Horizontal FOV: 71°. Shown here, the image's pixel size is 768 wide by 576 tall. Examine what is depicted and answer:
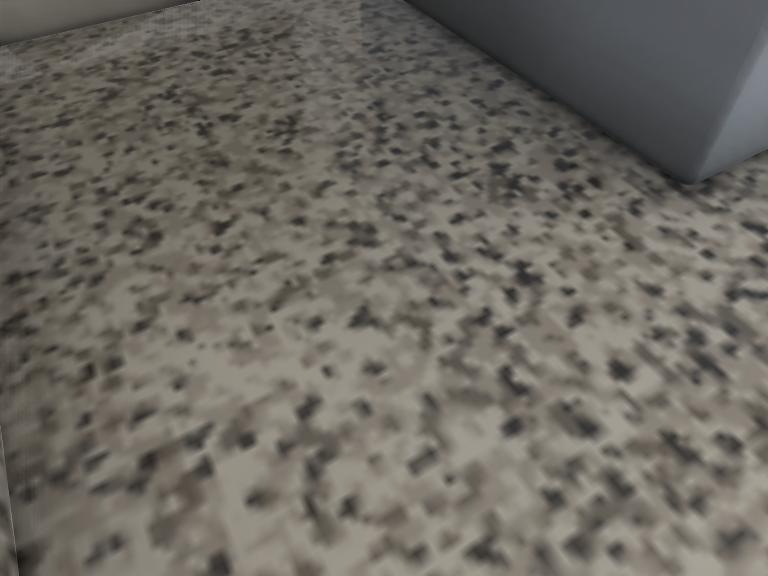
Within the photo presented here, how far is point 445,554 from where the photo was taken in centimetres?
13.5

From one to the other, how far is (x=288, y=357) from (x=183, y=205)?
0.301ft

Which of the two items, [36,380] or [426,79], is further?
[426,79]

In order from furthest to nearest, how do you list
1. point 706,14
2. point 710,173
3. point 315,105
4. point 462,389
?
point 315,105, point 710,173, point 706,14, point 462,389

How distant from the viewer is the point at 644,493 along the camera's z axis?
0.144 metres

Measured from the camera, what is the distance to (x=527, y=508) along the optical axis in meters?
0.142

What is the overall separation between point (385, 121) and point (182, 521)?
0.194 metres

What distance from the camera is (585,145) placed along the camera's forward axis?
247mm

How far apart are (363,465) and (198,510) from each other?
0.045 metres

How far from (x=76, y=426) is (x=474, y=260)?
0.460ft

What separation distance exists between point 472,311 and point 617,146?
121 mm

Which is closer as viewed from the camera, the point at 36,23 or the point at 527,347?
the point at 527,347

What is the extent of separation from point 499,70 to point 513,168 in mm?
86

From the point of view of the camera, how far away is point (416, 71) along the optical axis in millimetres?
294

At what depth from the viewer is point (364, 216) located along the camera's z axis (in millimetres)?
218

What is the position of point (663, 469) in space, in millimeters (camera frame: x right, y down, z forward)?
(76, 50, 148)

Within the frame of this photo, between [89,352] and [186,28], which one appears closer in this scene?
[89,352]

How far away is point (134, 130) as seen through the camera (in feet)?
0.859

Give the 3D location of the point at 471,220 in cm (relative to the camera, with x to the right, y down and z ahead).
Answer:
(3.5, -2.7, 21.5)

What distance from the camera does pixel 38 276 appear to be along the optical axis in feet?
0.656

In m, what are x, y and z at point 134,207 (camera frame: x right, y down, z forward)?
(-0.103, -0.033, 0.224)

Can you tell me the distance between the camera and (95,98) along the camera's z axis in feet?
0.925

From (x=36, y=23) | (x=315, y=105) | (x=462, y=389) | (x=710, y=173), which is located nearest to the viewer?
(x=462, y=389)
